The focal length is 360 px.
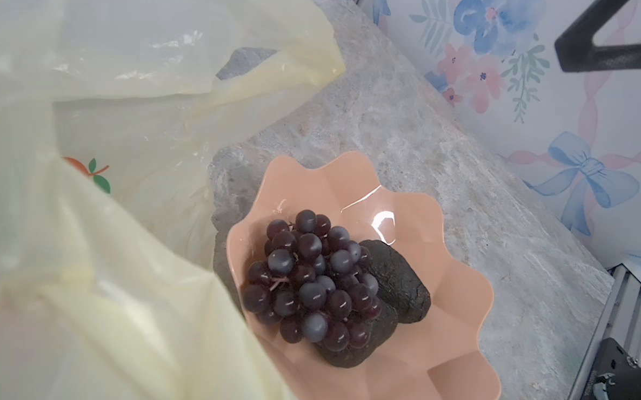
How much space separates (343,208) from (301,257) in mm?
134

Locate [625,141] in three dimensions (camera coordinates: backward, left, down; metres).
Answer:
(-0.606, -0.487, -0.087)

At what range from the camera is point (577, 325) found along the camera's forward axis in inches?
19.66

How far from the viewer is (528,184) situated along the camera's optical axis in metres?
0.725

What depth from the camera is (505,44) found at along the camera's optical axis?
2.280 feet

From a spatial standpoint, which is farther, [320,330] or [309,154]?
[309,154]

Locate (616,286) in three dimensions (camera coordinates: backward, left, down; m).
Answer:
(-0.598, -0.473, 0.132)

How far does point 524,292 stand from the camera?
0.489 metres

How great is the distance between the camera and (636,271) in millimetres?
639

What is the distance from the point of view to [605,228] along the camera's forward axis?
655mm

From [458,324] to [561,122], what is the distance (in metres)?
0.485

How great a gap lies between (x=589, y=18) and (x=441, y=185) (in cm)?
38.0

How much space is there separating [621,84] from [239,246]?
0.651 metres

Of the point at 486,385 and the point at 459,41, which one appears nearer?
the point at 486,385

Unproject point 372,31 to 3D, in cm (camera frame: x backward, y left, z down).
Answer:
(-75.1, -10.2, -31.9)

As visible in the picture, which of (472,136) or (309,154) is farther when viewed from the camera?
(472,136)

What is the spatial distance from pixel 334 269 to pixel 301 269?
0.094ft

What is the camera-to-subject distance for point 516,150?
0.726m

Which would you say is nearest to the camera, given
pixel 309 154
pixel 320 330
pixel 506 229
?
pixel 320 330

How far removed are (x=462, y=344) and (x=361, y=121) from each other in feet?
1.054

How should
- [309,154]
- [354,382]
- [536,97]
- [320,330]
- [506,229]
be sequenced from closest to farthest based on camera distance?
1. [320,330]
2. [354,382]
3. [309,154]
4. [506,229]
5. [536,97]

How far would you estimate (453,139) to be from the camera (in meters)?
0.644

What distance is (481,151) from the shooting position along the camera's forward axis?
0.660 meters
